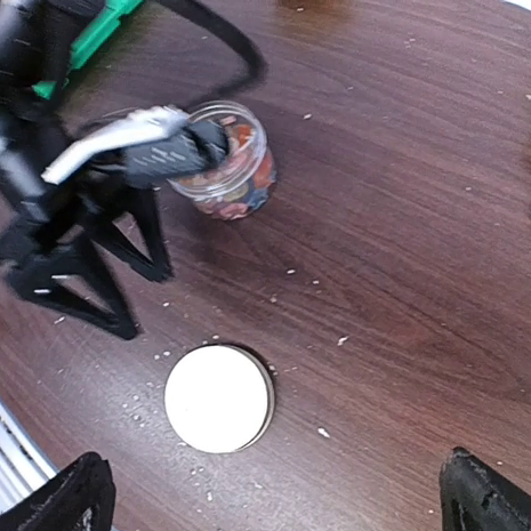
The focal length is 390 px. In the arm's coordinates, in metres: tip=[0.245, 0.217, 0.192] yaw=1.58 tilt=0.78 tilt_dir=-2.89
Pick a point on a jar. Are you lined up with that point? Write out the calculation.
Jar: at (235, 188)
Where the gripper would land if it went straight down: (334, 430)
Error right in the picture ~ -0.059 m
Error up in the picture ~ 0.175 m
Picture right, in the arm's axes = (cos(yaw), sin(yaw)) = (cos(1.58), sin(1.58)) = (-0.009, 1.000)
Picture up, in the arm's axes = (-sin(yaw), cos(yaw)) = (-1.000, -0.009)
Move = error right * picture right + error up * picture up = -0.059 * (-0.009, 1.000) + 0.175 * (-1.000, -0.009) = (-0.174, -0.061) m
Target = tip + move = (0.245, 0.217) + (-0.174, -0.061) = (0.071, 0.156) m
Length of the move = sqrt((-0.174)**2 + (-0.061)**2) = 0.184 m
Lined up (within 0.02 m)? 0.184 >= 0.02, so no
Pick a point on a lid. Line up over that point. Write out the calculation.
Lid: at (218, 399)
Where the gripper would land if it went straight down: (334, 430)
Error right in the picture ~ -0.084 m
Error up in the picture ~ 0.025 m
Picture right, in the arm's axes = (cos(yaw), sin(yaw)) = (cos(1.58), sin(1.58)) = (-0.009, 1.000)
Picture up, in the arm's axes = (-sin(yaw), cos(yaw)) = (-1.000, -0.009)
Move = error right * picture right + error up * picture up = -0.084 * (-0.009, 1.000) + 0.025 * (-1.000, -0.009) = (-0.024, -0.084) m
Target = tip + move = (0.245, 0.217) + (-0.024, -0.084) = (0.221, 0.133) m
Length of the move = sqrt((-0.024)**2 + (-0.084)**2) = 0.087 m
Already lined up (within 0.02 m)? 0.087 >= 0.02, so no
